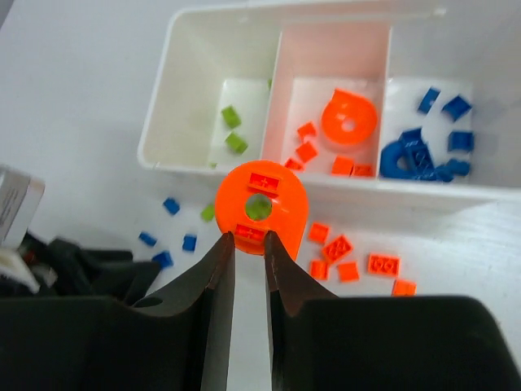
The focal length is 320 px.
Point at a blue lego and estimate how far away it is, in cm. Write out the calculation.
Position in the image: (458, 106)
Edge pixels: (449, 115), (464, 100)
Apparent size = sqrt((464 - 449)^2 + (115 - 100)^2) = 21 px
Actual size ≈ 1.7 cm
Depth = focal length * actual size / apparent size = 320 * 1.7 / 21 = 25.9 cm
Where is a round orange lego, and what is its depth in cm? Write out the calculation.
Position in the image: (269, 178)
Edge pixels: (253, 253), (269, 161)
Apparent size = sqrt((269 - 253)^2 + (253 - 161)^2) = 93 px
Actual size ≈ 4.3 cm
Depth = focal length * actual size / apparent size = 320 * 4.3 / 93 = 14.8 cm
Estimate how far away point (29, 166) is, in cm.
40.1
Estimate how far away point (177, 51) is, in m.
0.274
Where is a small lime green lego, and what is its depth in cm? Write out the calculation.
Position in the image: (230, 116)
Edge pixels: (226, 108), (236, 127)
Apparent size = sqrt((236 - 226)^2 + (127 - 108)^2) = 21 px
Actual size ≈ 2.1 cm
Depth = focal length * actual size / apparent size = 320 * 2.1 / 21 = 32.0 cm
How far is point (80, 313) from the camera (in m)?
0.033
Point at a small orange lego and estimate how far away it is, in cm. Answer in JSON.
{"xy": [319, 231], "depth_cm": 28.5}
